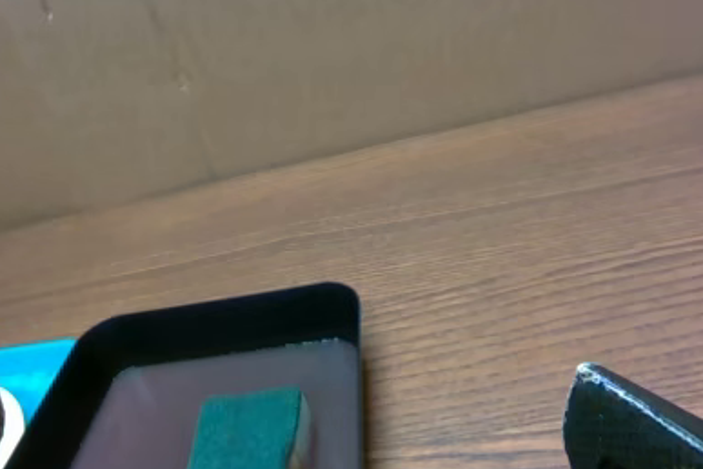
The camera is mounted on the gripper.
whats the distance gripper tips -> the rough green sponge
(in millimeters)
That's about 209 millimetres.
